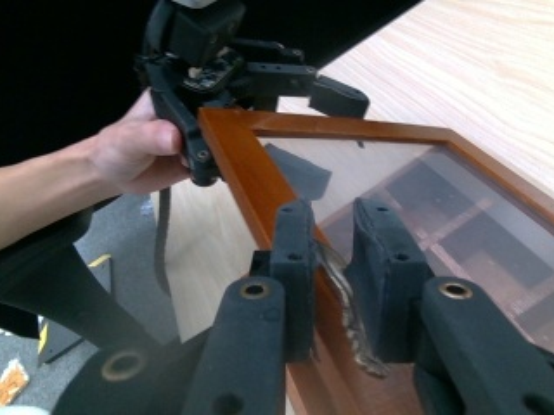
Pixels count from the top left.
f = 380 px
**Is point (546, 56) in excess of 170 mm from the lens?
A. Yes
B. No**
A.

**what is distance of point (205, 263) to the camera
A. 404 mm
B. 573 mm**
A.

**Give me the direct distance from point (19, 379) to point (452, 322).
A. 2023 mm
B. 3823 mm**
A.

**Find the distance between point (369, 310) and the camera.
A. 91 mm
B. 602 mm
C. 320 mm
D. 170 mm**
A.

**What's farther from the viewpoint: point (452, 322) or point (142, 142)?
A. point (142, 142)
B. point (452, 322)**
A.

